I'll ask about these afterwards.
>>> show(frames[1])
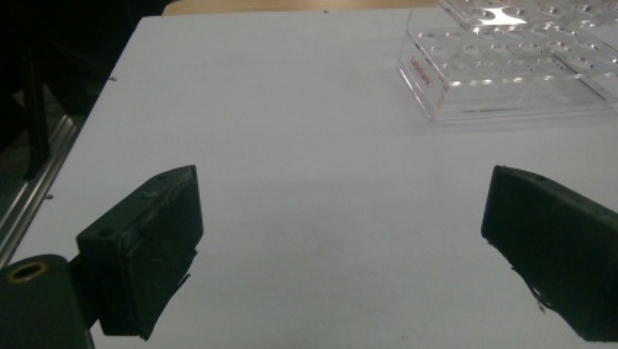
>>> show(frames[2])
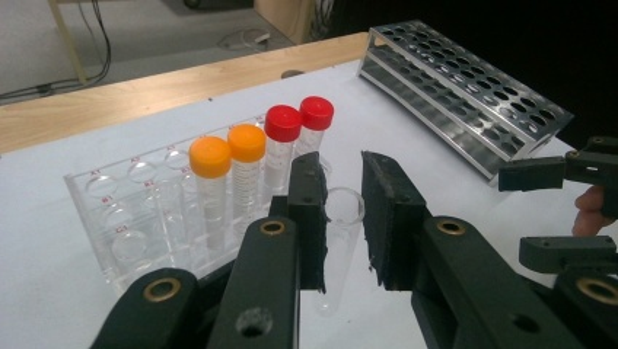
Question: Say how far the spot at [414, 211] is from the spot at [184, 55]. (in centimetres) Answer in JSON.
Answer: {"answer_cm": 184.4}

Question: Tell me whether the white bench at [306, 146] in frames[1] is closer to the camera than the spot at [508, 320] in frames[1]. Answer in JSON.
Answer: {"answer": false}

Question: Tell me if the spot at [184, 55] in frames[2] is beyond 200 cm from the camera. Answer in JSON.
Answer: {"answer": false}

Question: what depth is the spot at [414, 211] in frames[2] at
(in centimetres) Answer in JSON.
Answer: {"answer_cm": 7.8}

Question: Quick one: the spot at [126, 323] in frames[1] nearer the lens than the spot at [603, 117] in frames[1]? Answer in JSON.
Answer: {"answer": true}

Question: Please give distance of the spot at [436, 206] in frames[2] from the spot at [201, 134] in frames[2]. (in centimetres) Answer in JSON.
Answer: {"answer_cm": 25.8}

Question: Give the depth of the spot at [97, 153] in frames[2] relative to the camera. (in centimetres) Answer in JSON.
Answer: {"answer_cm": 29.6}

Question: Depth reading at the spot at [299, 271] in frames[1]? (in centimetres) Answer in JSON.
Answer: {"answer_cm": 15.6}

